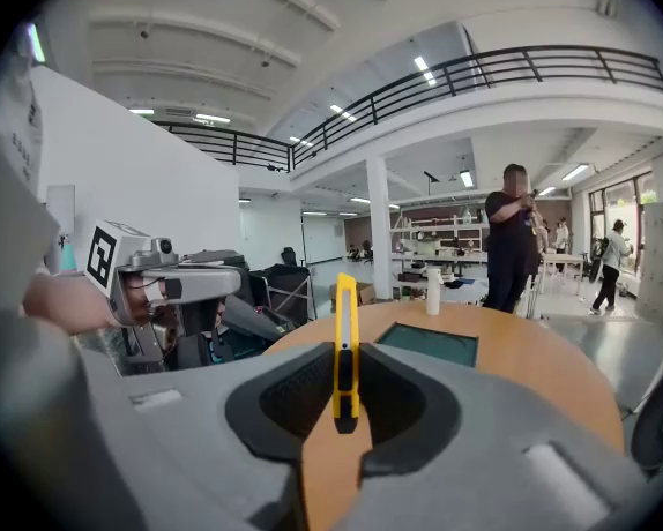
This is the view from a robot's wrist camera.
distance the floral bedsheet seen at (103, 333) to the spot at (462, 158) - Not in this picture.
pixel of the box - (429, 342)
